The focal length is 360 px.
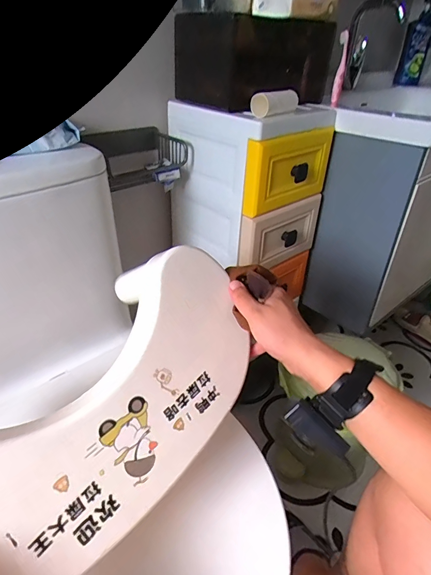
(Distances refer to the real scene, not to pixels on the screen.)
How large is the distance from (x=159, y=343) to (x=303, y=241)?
1.941 feet

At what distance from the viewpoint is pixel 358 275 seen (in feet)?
2.943

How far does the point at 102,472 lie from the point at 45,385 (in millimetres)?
382

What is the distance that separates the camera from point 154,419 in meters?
0.374

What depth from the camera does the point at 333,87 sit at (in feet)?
2.560

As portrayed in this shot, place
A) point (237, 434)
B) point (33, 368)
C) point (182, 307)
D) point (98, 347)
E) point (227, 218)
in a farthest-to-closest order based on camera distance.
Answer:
point (227, 218) → point (98, 347) → point (33, 368) → point (237, 434) → point (182, 307)

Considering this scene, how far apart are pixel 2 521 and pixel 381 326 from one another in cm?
136.3

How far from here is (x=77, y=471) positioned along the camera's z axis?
1.067 ft

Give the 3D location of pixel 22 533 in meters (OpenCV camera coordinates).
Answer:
(-0.158, 0.202, 0.295)

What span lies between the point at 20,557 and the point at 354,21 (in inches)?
50.31

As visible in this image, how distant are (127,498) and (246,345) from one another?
0.209 m

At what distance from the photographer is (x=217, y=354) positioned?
431 mm

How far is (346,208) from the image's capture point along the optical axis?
2.753 feet

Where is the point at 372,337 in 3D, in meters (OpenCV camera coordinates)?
(0.585, 0.186, 1.358)

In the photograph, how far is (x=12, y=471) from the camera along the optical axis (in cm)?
29.9

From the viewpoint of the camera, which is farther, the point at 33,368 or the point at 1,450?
the point at 33,368

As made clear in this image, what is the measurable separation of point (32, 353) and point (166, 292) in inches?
14.84

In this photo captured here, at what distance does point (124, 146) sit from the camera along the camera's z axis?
830 mm

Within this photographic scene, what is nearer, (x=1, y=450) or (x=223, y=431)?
(x=1, y=450)

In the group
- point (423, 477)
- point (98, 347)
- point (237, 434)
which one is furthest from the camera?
point (98, 347)

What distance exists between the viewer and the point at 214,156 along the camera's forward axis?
2.450 ft

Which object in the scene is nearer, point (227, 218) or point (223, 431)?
point (223, 431)

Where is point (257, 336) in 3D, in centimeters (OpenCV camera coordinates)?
(4.7, 5.4, 40.4)
